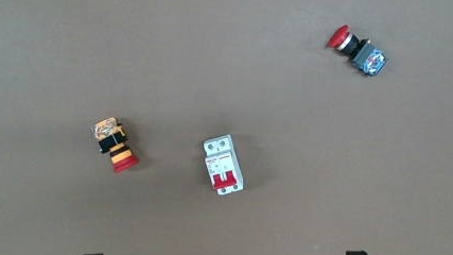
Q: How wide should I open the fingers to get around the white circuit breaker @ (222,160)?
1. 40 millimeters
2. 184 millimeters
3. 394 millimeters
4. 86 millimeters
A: 1. 40 millimeters
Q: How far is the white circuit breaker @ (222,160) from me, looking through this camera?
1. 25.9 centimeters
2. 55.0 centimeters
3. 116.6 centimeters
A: 2. 55.0 centimeters
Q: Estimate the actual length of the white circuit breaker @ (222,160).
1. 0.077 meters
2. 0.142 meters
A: 1. 0.077 meters
